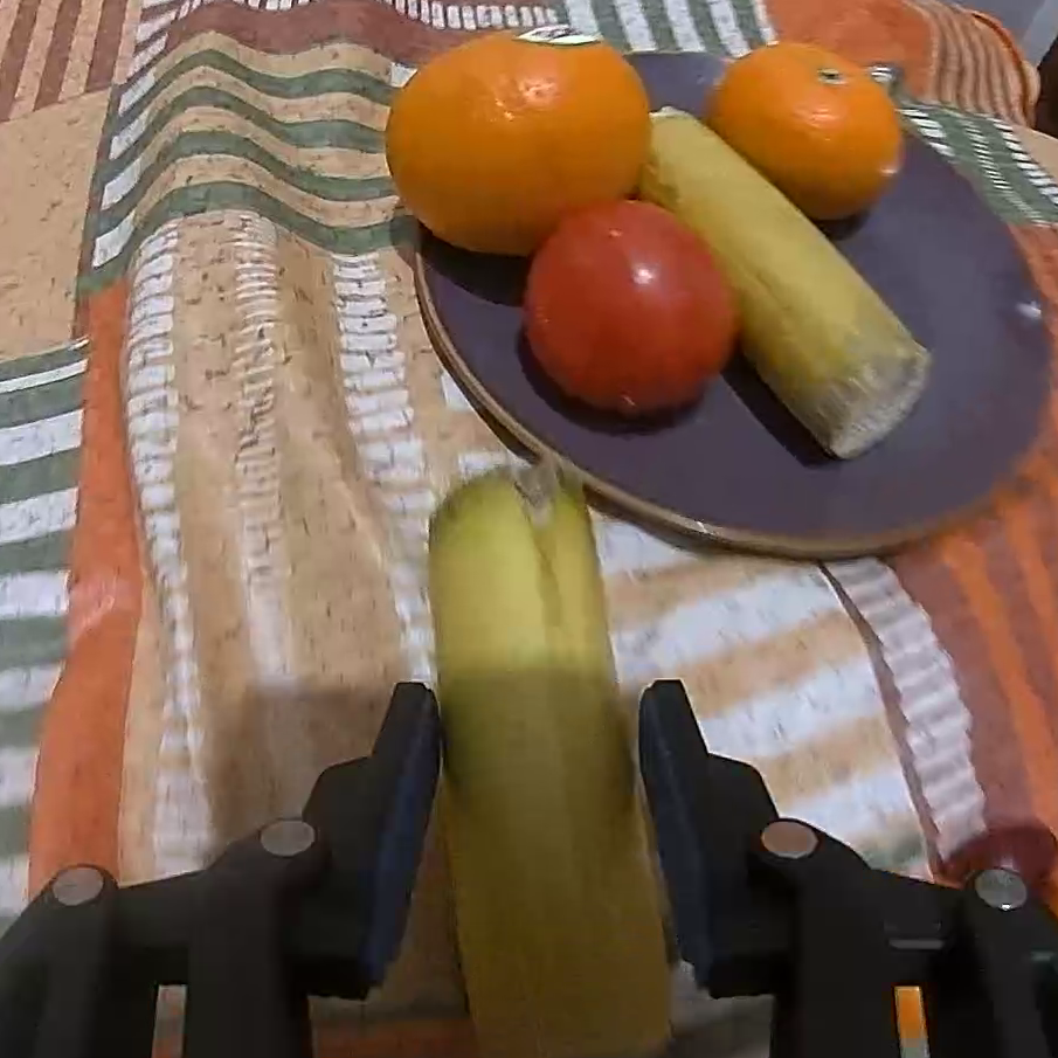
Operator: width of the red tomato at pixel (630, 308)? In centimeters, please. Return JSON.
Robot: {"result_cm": 4.8}
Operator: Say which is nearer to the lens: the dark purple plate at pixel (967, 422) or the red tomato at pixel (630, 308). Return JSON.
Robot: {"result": "red tomato"}
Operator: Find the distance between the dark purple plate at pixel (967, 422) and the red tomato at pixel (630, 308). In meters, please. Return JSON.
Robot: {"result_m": 0.105}
